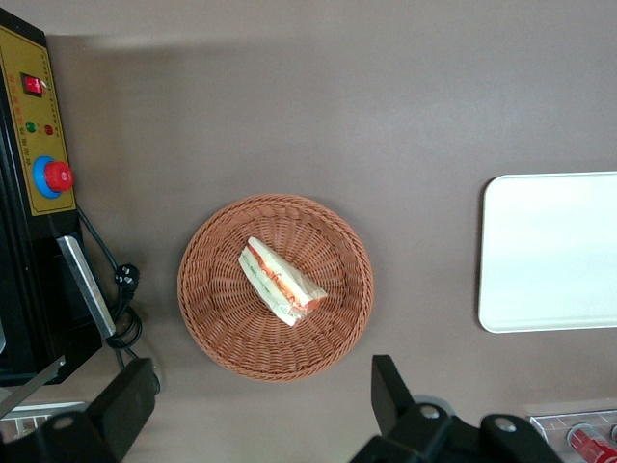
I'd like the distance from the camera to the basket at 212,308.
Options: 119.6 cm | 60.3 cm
60.3 cm
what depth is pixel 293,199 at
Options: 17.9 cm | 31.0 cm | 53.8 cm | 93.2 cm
53.8 cm
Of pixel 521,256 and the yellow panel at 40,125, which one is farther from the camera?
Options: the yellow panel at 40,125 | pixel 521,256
pixel 521,256
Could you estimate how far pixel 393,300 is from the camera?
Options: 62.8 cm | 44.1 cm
62.8 cm
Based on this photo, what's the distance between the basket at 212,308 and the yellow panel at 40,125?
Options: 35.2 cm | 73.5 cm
35.2 cm
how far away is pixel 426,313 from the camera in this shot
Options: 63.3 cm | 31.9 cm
63.3 cm
